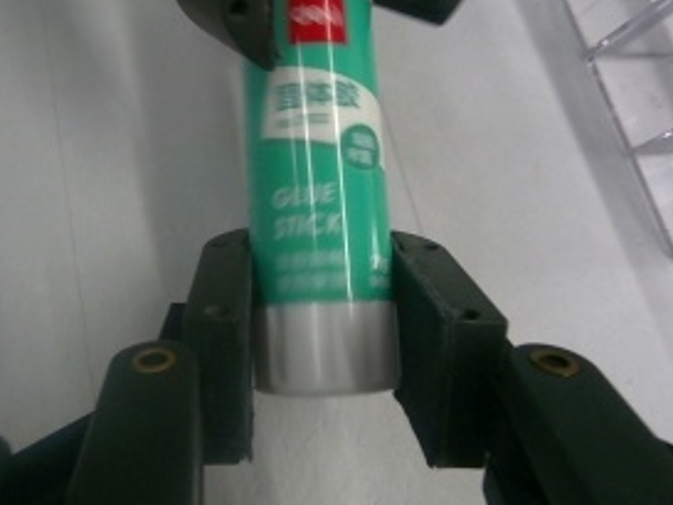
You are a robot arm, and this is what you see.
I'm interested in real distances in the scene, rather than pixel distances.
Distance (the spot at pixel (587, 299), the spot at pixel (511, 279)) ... 1.2 inches
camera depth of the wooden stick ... Not visible
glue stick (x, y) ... (324, 198)
